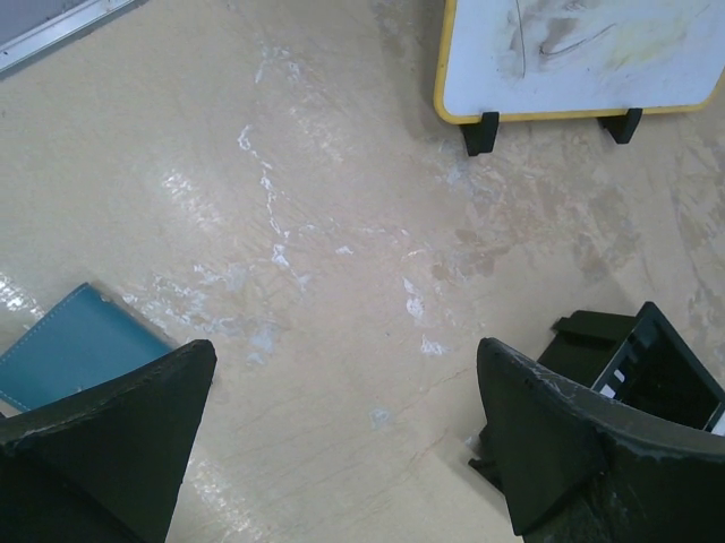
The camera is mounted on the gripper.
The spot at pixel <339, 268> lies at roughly 33.6 cm from the camera.
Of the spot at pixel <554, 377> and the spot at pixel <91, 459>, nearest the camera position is the spot at pixel <91, 459>.
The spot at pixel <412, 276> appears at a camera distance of 35.3 cm.
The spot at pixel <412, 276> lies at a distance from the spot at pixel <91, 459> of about 28.8 cm.
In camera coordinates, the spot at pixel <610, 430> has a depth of 7.3 cm.
